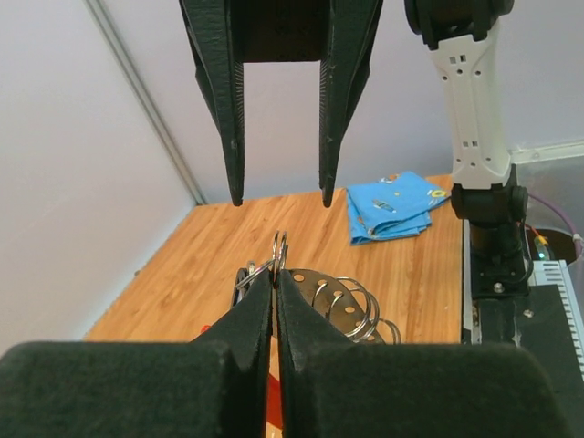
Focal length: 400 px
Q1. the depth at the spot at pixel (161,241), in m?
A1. 1.039

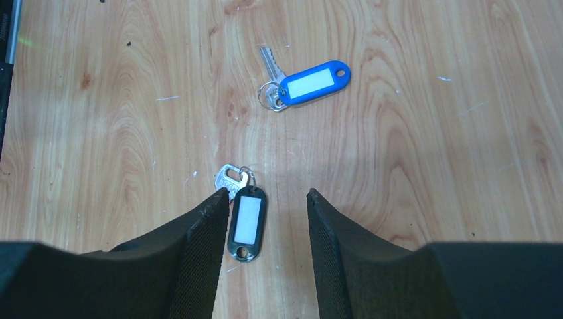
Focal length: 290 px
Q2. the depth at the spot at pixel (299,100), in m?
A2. 0.188

